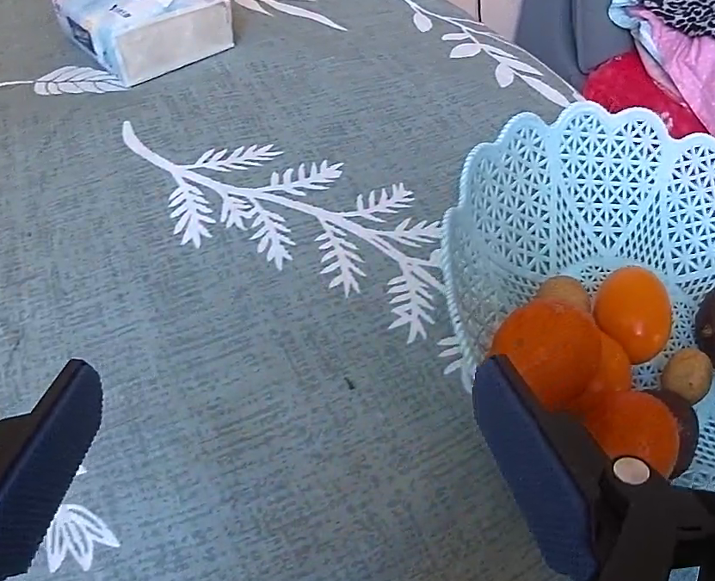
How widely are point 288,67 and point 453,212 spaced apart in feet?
0.670

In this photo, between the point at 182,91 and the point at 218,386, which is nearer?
the point at 218,386

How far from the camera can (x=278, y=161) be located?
276 millimetres

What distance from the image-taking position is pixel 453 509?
176 millimetres

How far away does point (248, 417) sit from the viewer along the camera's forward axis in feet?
0.620

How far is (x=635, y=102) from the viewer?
1.198m

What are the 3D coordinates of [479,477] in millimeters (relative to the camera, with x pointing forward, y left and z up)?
(185, -46, -69)

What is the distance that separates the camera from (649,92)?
1178 mm

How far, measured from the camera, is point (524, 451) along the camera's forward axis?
95mm

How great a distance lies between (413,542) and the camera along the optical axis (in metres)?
0.167

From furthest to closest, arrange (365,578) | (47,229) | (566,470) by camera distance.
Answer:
(47,229) > (365,578) > (566,470)

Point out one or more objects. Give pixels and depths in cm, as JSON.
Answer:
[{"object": "tissue box", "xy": [143, 21], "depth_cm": 27.9}, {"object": "leaf-patterned blue tablecloth", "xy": [35, 254], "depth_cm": 21.7}]

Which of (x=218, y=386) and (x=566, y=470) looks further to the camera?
(x=218, y=386)

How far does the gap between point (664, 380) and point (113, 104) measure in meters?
0.332

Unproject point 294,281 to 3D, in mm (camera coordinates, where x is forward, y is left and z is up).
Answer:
(230, 27, 4)

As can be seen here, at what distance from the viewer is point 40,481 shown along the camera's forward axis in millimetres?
77

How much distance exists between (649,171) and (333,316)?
0.608 ft

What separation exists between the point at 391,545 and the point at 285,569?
1.42 inches
